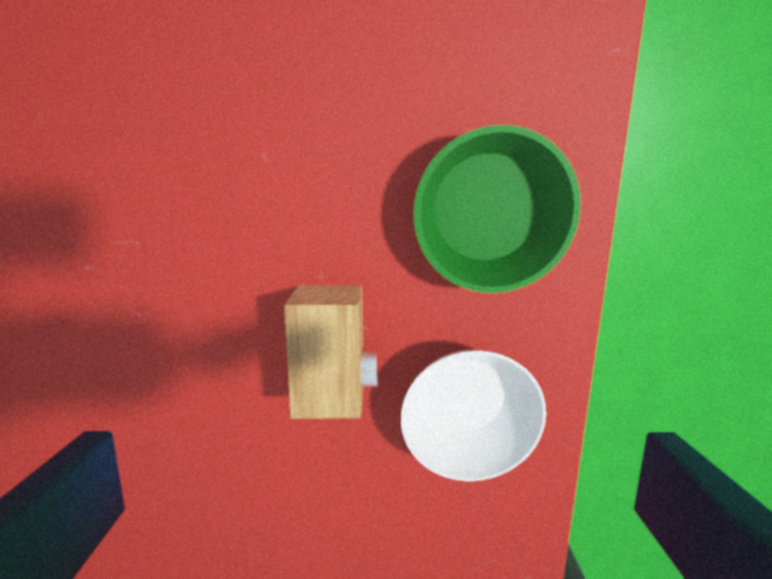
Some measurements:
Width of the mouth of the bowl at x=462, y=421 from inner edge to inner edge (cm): 7.8
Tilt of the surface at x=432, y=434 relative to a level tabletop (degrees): 54
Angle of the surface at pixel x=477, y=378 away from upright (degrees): 90
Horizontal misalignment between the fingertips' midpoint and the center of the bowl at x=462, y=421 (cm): 9.0
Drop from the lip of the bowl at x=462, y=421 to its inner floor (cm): 2.6
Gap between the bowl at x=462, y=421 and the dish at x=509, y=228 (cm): 3.2
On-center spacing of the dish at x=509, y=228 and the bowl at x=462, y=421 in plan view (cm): 11.3
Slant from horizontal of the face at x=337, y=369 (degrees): 0
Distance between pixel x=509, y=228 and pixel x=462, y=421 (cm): 12.1
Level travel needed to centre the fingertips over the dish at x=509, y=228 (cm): 6.9
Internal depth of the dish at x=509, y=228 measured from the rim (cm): 2.4
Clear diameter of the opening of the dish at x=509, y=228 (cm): 7.6
